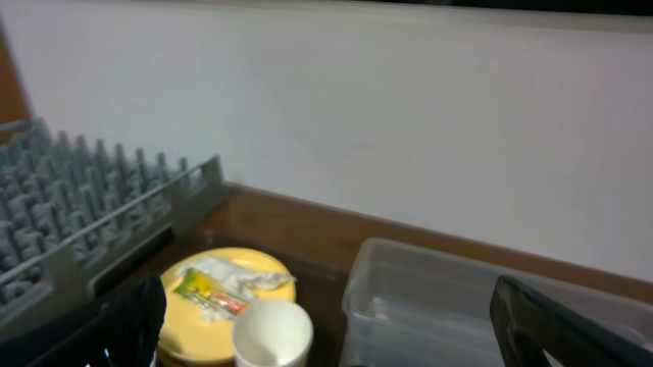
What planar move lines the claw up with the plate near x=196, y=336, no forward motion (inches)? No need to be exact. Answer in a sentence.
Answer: Go 6 in left and 10 in down.
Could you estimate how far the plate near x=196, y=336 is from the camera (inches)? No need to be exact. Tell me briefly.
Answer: About 15 in from the camera.
